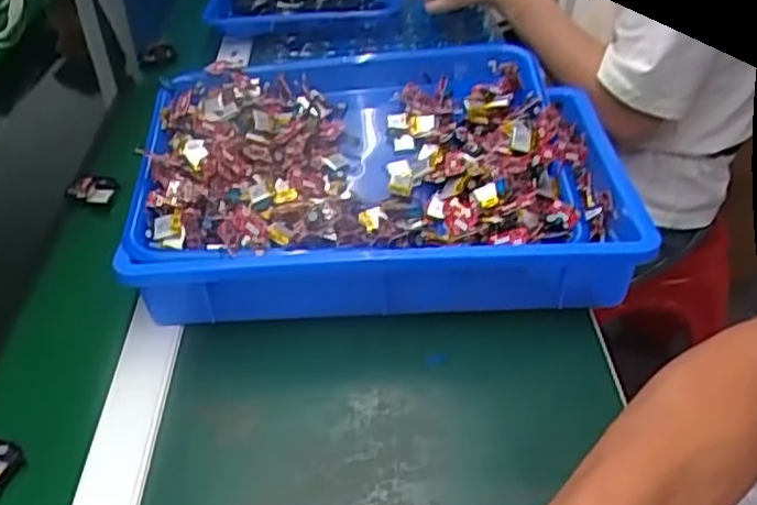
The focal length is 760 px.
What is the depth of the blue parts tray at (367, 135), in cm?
63.0
